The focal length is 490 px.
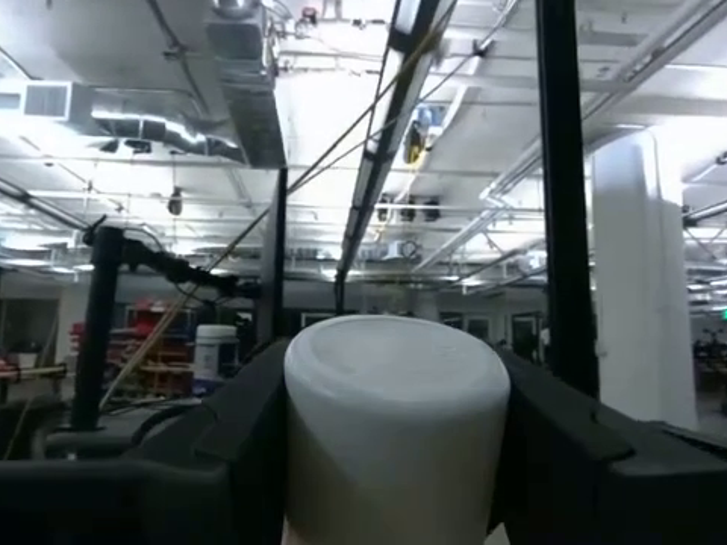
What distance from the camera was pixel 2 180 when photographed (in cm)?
394.4

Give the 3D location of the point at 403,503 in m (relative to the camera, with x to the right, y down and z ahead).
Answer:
(0.006, 0.036, 0.076)

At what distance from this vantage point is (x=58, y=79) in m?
3.162

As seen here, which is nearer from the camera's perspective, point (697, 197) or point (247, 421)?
point (247, 421)

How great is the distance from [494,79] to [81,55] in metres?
2.549

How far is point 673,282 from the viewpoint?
314.9 centimetres

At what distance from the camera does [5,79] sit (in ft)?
10.297

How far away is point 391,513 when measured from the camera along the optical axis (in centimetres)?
7.6

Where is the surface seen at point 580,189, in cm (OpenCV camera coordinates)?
(22.7, -8.6, 52.4)

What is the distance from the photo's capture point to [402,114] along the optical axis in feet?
7.501

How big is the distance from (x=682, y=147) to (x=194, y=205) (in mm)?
4276

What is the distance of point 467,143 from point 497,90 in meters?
0.641

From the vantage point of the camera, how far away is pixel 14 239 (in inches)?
185.76

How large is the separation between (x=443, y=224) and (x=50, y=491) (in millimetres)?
5031

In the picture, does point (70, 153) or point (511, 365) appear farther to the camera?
point (70, 153)

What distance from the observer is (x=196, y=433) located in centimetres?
6.4

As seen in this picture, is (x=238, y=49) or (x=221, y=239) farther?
(x=221, y=239)

